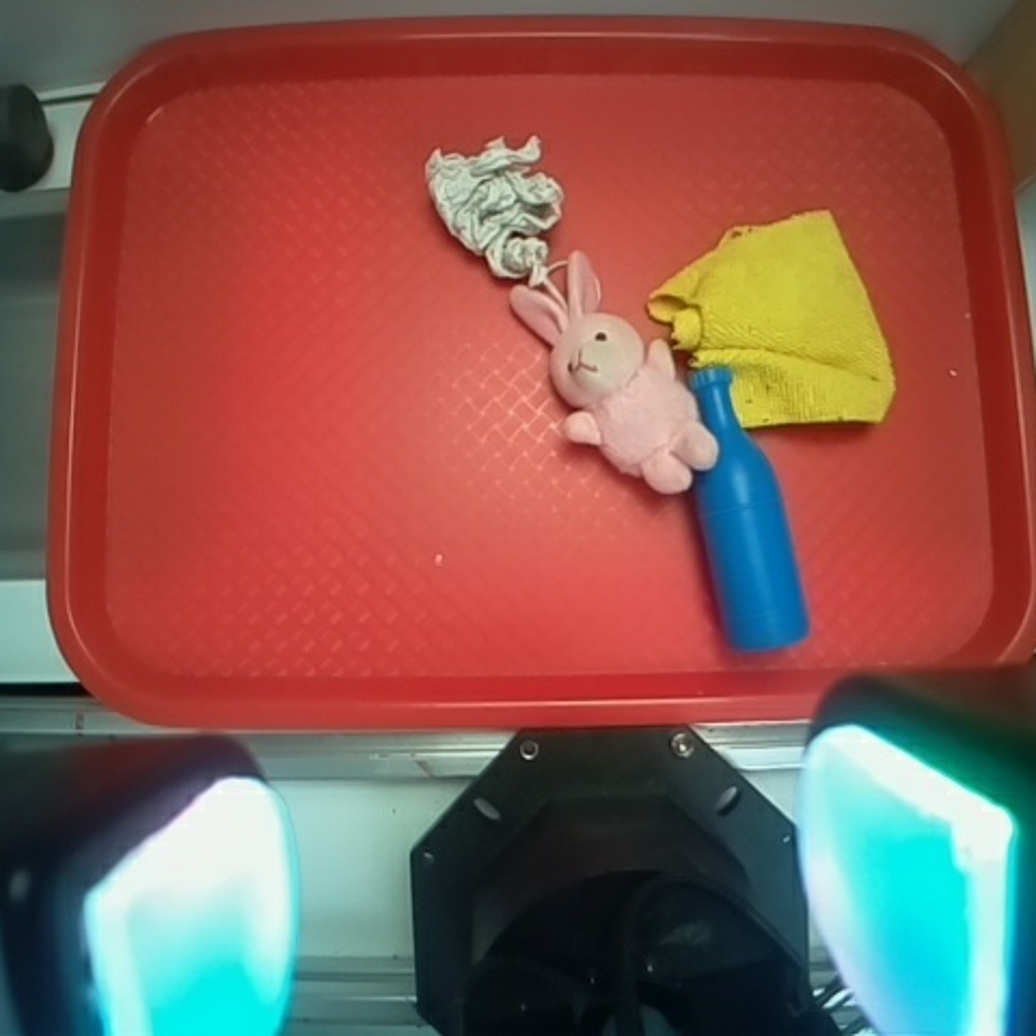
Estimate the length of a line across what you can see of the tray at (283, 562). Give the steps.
True size ≈ 41.1 cm
Opposite edges: (57, 374), (1032, 374)
Apparent size = 1032 − 57 = 975 px
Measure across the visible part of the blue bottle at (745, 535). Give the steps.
True size ≈ 10.9 cm
Opposite edges: (710, 370), (771, 651)
Apparent size = √((771 − 710)² + (651 − 370)²) = 288 px
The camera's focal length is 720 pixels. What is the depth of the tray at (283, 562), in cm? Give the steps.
Distance from the camera = focal length × true size ÷ apparent size = 720 × 41.1 ÷ 975 = 30.4 cm
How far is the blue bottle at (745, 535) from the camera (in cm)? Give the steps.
Distance from the camera = focal length × true size ÷ apparent size = 720 × 10.9 ÷ 288 = 27.2 cm
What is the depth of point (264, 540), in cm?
29.4
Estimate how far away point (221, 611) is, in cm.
29.2
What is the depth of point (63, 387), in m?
0.286
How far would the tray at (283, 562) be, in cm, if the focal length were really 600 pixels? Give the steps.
Distance from the camera = focal length × true size ÷ apparent size = 600 × 41.1 ÷ 975 = 25.3 cm
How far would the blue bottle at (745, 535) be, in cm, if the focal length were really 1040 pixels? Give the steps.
Distance from the camera = focal length × true size ÷ apparent size = 1040 × 10.9 ÷ 288 = 39.4 cm
